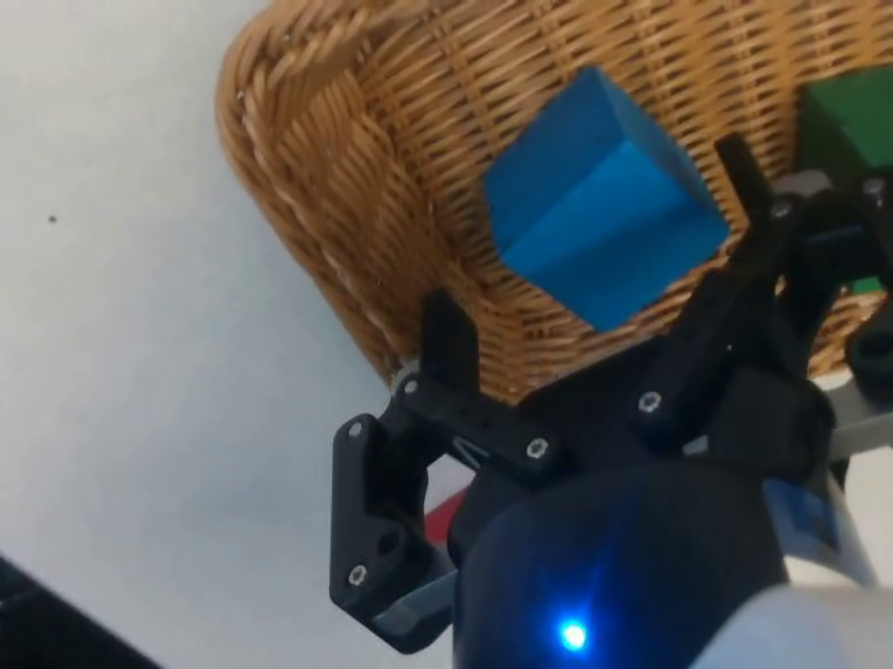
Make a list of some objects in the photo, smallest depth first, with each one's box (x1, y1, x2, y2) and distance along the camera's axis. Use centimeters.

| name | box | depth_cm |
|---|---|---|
| blue block | [484, 68, 728, 330] | 23.7 |
| green block | [797, 66, 893, 294] | 25.6 |
| wicker basket | [216, 0, 893, 400] | 27.3 |

